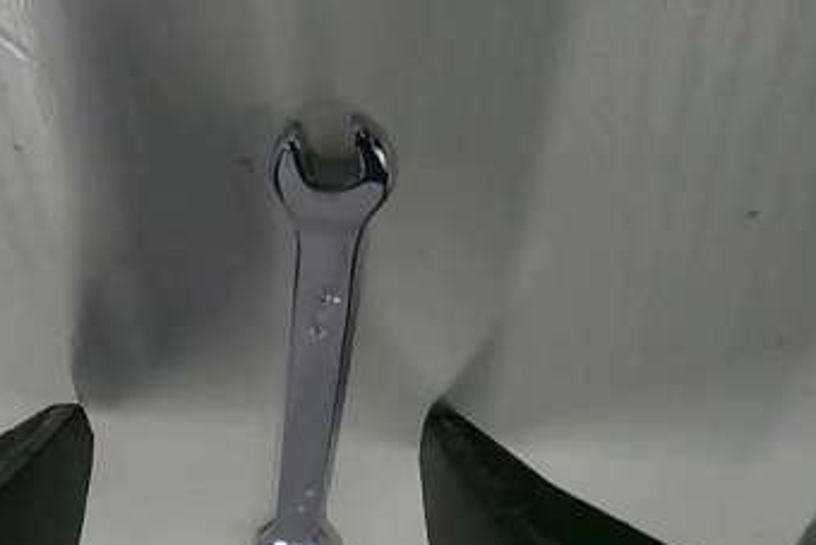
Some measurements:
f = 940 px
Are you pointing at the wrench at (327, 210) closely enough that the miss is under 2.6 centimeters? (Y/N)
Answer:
N
